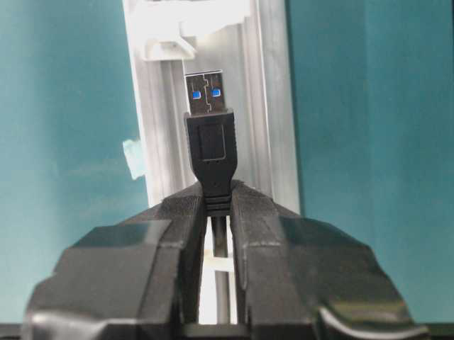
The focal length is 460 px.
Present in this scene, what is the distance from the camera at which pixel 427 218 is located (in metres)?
0.222

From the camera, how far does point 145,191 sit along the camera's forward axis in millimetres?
201

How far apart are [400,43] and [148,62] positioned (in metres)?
0.115

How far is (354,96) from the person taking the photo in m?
0.208

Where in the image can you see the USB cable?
[210,141]

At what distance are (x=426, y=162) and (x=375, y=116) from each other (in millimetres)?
33

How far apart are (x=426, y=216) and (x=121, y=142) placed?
14.7 centimetres

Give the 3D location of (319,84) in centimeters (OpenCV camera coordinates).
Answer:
(4.2, -4.1, 20.5)

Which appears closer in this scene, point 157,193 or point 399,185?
point 157,193

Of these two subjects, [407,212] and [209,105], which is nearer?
[209,105]

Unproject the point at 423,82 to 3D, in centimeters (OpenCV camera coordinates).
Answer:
(9.1, -4.3, 21.1)

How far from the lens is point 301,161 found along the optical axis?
21.0cm

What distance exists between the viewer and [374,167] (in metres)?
0.214

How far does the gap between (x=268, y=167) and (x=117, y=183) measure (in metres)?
0.066

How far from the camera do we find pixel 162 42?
0.165 meters

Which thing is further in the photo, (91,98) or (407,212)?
(407,212)

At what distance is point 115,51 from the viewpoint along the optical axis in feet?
0.624

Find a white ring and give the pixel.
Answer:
[171, 32]

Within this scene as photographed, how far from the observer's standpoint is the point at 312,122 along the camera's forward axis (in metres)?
0.207
